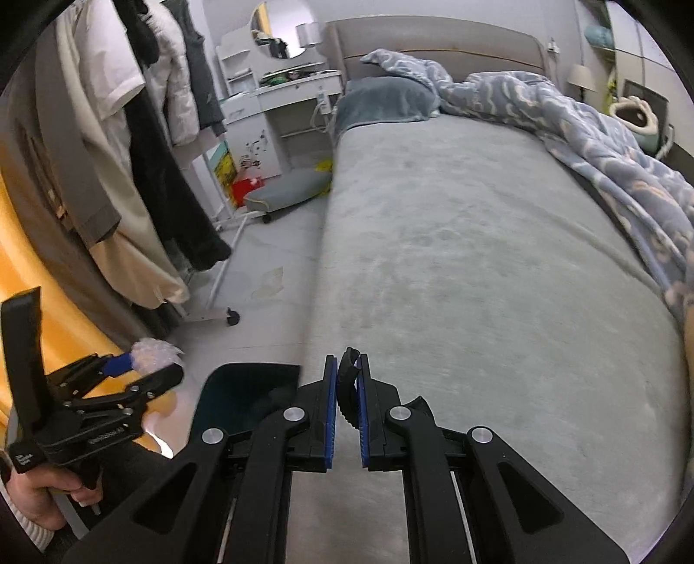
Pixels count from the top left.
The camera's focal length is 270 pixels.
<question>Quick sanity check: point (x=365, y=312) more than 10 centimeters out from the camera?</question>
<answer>Yes.</answer>
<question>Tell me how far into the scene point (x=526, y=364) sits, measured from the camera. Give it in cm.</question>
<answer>16.8 centimeters.</answer>
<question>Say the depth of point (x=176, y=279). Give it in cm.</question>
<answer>58.4 centimeters.</answer>
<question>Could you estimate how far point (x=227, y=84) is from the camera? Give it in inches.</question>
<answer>48.7 inches.</answer>
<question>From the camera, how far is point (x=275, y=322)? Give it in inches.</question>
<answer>32.9 inches.</answer>
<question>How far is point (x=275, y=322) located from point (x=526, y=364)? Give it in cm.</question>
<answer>76.5 centimeters.</answer>
